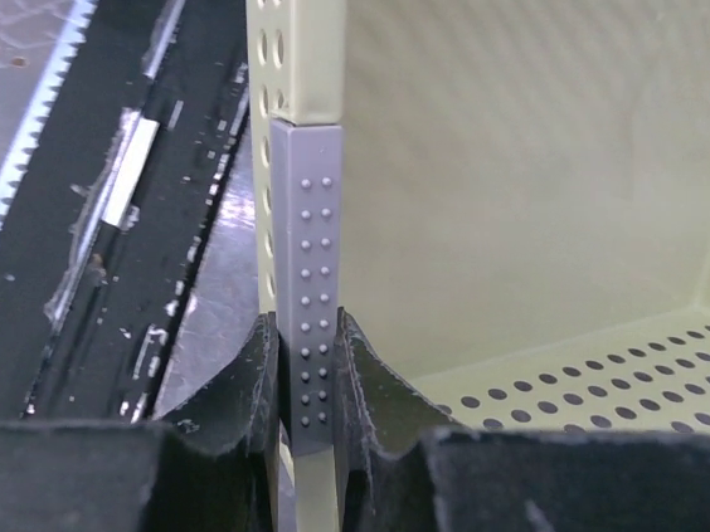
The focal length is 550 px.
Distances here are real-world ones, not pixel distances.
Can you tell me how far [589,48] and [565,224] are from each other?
0.238 feet

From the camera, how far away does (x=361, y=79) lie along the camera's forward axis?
176 millimetres

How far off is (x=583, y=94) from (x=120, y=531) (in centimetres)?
23.4

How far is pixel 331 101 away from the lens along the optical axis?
0.11 metres

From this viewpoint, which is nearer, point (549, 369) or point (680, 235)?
point (549, 369)

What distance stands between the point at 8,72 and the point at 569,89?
1.051 ft

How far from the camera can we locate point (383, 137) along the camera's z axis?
0.19m

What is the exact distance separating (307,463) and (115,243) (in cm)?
22.9

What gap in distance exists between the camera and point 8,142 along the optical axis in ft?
1.02

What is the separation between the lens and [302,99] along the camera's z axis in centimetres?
10.7

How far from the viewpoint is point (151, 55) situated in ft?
1.09

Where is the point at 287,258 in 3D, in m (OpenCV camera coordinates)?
(-0.014, -0.002, 0.113)

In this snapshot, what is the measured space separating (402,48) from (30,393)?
260 mm

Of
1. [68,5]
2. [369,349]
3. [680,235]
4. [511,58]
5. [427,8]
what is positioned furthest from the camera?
[68,5]

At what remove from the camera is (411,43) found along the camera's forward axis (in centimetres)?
18.0

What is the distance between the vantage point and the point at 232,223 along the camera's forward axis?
317 millimetres

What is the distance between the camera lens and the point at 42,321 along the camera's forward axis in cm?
29.2

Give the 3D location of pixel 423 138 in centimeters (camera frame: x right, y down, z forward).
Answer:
(2.4, -4.5, 19.6)

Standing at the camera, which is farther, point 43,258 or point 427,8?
point 43,258

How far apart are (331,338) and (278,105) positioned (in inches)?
2.07

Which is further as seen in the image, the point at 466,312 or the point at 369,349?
the point at 466,312

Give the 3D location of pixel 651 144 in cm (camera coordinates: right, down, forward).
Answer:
(13.3, -5.5, 25.4)

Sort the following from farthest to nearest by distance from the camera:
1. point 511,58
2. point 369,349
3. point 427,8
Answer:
point 511,58, point 427,8, point 369,349
